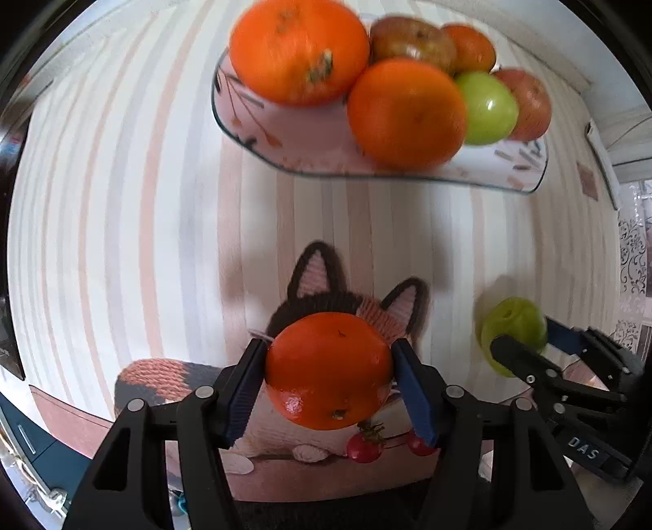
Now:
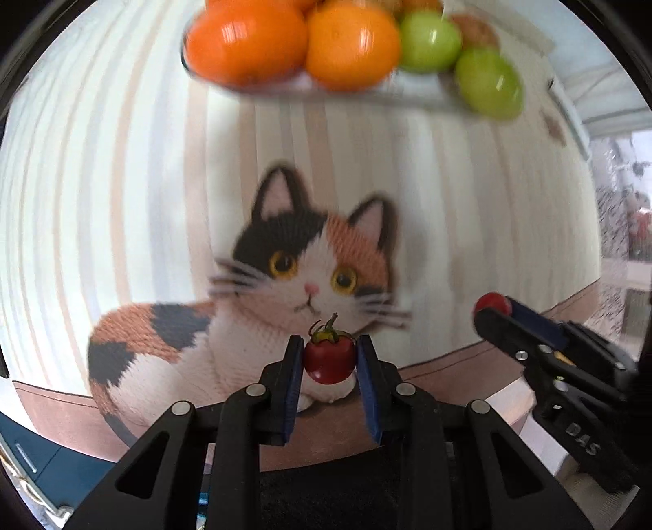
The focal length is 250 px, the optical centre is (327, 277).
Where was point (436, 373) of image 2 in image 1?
hidden
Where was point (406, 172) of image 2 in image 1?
[443, 254]
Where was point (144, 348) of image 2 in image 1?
[174, 397]
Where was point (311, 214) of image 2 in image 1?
[347, 295]
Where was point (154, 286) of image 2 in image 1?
[188, 347]
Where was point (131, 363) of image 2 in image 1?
hidden
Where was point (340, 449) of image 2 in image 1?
[347, 490]
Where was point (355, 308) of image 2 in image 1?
hidden
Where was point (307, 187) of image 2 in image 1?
[344, 270]
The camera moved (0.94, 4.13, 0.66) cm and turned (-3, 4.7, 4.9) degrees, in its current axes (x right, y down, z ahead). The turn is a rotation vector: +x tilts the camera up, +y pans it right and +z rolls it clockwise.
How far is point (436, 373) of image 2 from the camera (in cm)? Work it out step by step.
Same point in image 1: hidden, so can't triangulate
Depth ≈ 17.4 cm
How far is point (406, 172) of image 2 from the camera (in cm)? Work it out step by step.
Same point in image 1: (443, 254)
Lens distortion: too large to triangulate
Depth ≈ 15.3 cm
